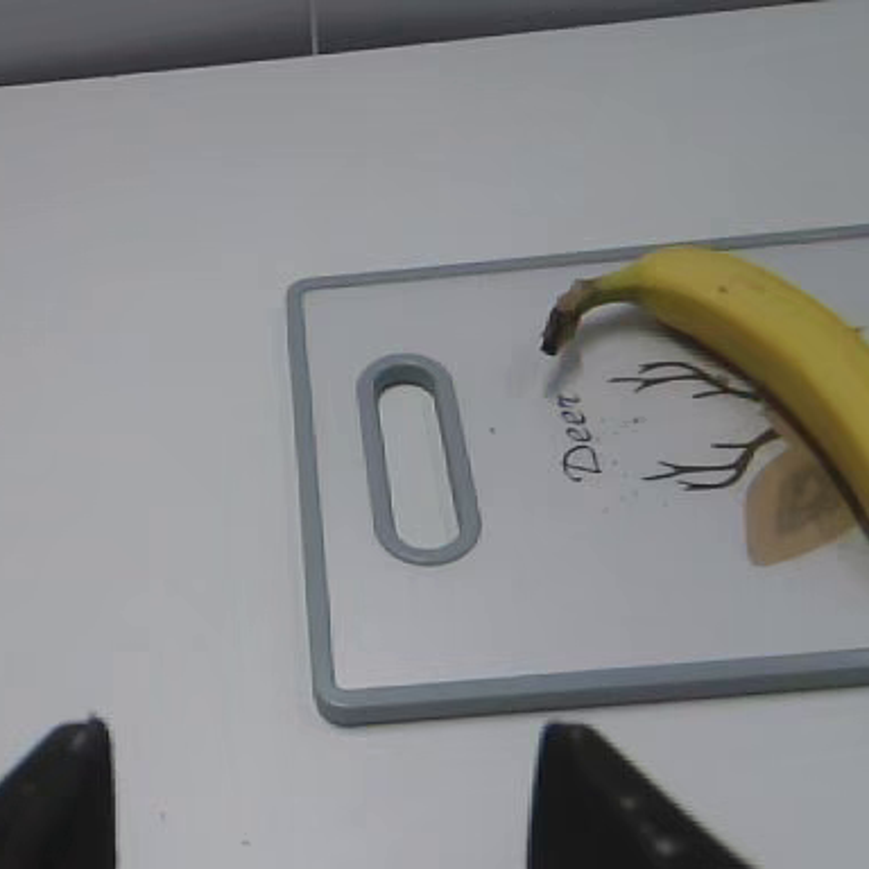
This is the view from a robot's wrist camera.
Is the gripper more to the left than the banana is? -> yes
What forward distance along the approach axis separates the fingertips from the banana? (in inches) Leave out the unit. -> 12.4
